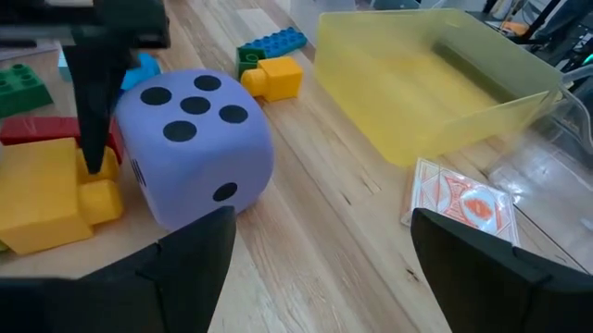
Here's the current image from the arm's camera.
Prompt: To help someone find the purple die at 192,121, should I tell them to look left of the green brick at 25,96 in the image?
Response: no

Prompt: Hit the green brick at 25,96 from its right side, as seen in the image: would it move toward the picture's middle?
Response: no

